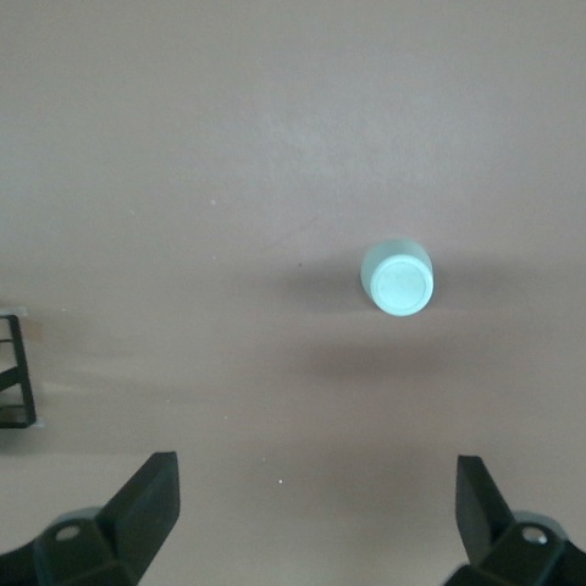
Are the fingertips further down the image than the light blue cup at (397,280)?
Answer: Yes.
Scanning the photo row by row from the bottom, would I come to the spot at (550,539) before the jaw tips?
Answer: Yes.
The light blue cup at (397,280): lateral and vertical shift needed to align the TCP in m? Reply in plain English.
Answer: Needs 0.053m right and 0.042m up to point at the light blue cup at (397,280).
